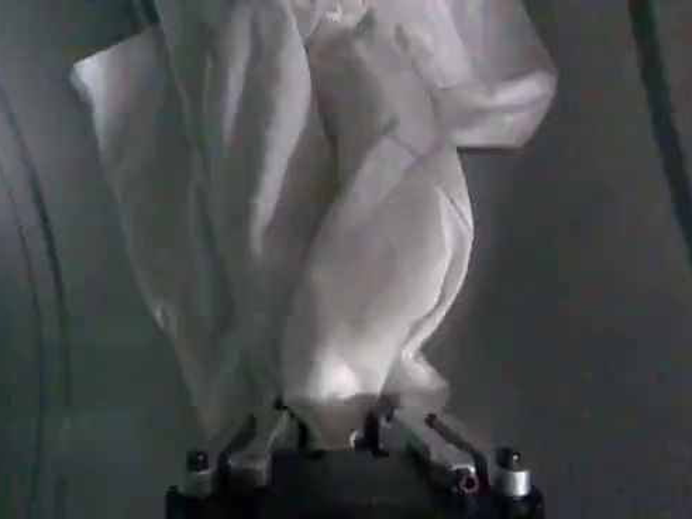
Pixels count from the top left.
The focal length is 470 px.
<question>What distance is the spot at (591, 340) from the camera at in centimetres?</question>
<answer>Roughly 23.2 cm from the viewpoint.</answer>
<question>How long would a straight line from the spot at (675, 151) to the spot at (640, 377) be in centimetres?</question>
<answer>The distance is about 10.8 cm.</answer>
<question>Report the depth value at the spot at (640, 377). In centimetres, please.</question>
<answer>It's 22.6 cm away.</answer>
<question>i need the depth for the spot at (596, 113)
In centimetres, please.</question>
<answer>About 23.9 cm.</answer>
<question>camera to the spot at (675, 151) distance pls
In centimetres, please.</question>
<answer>23.3 cm, roughly.</answer>
